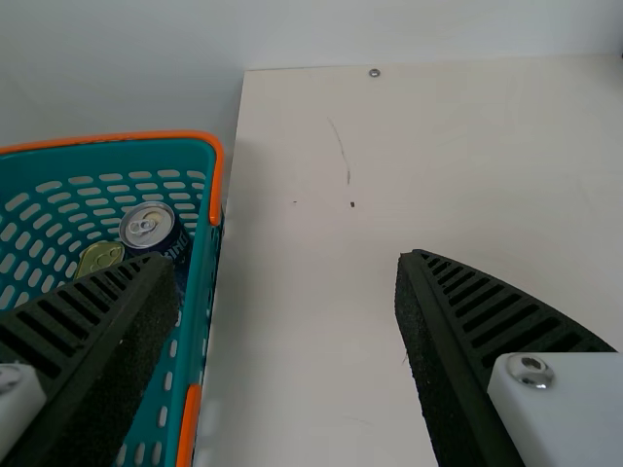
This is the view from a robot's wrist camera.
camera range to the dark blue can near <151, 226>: 36.9 cm
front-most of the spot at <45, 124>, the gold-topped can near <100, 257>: the gold-topped can near <100, 257>
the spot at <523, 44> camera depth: 47.4 cm
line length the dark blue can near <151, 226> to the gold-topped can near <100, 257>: 16.7 cm
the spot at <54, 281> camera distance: 45.9 cm
